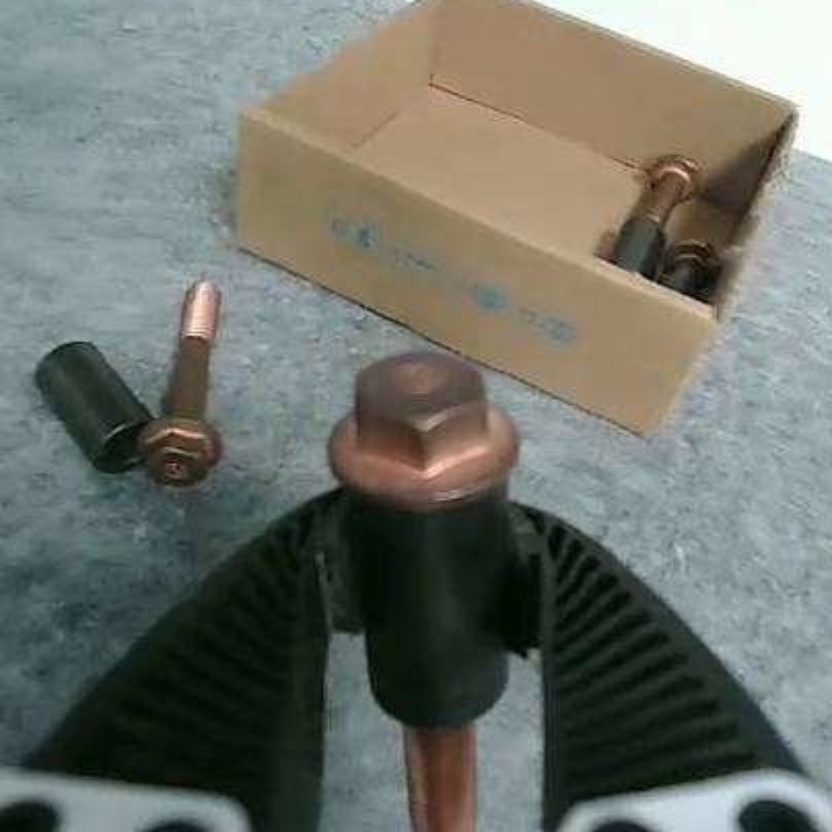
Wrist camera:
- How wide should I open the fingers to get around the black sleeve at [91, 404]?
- 2 centimetres
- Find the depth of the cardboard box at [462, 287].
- 27 centimetres
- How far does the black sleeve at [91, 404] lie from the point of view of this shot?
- 23 centimetres
